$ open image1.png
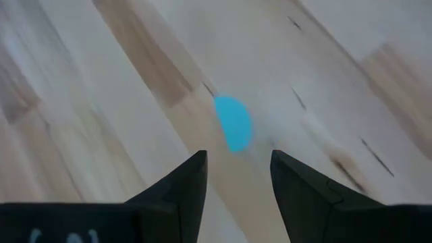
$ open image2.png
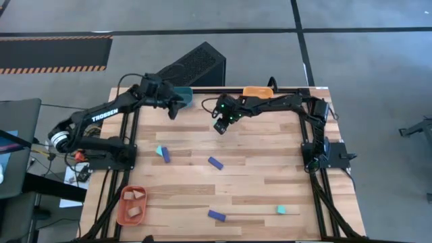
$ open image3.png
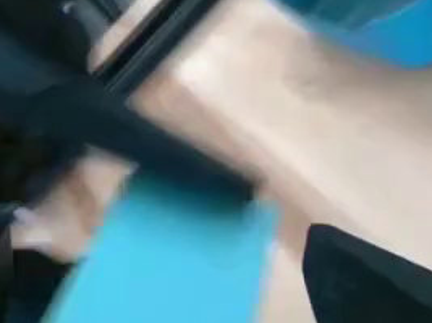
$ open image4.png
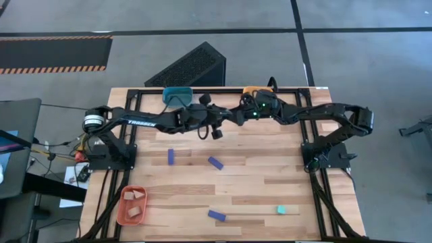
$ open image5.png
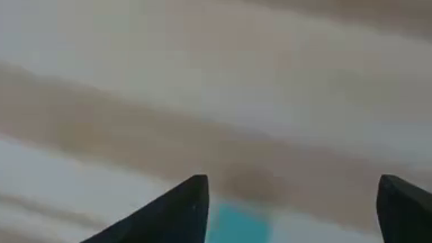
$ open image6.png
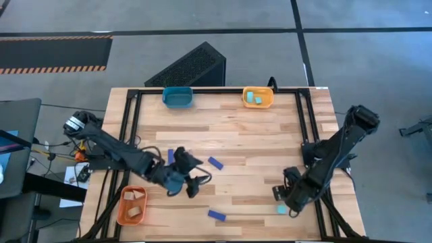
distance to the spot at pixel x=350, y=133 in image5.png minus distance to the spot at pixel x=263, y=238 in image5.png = -3.0 cm.
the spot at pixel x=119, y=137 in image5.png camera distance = 18.4 cm.
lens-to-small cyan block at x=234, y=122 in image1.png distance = 16.2 cm.
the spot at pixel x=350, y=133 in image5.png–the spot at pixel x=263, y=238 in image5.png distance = 7.1 cm.
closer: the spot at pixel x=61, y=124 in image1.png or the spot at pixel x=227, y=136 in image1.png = The spot at pixel x=227, y=136 in image1.png.
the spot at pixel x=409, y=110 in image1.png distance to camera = 13.8 cm.
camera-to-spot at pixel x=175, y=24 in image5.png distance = 15.5 cm.
